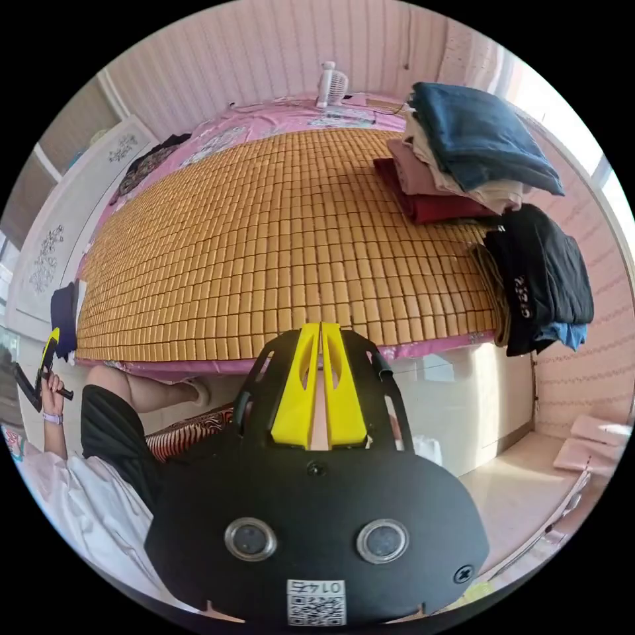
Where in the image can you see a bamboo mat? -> 278,238
